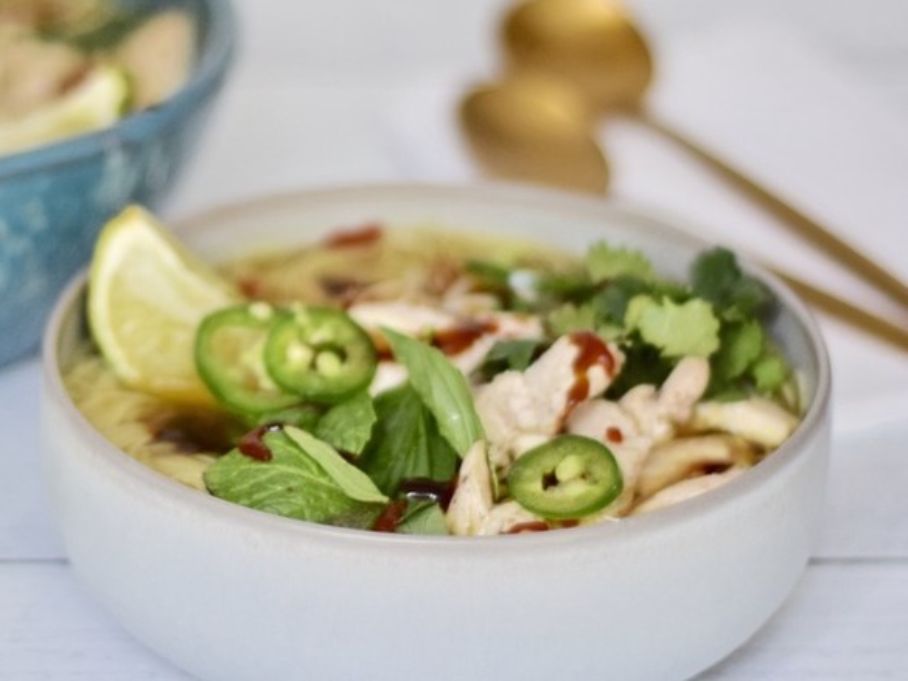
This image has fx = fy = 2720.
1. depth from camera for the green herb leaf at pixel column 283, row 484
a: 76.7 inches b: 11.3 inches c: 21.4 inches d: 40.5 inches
c
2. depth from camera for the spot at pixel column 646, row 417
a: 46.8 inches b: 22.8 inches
b
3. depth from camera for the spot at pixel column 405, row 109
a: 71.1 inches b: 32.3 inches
b
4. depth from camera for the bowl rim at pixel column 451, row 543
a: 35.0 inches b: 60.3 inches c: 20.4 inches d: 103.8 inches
c
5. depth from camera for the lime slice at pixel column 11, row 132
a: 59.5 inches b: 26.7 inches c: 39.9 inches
b
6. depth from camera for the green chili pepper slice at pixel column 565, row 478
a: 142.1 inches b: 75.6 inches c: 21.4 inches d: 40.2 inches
c
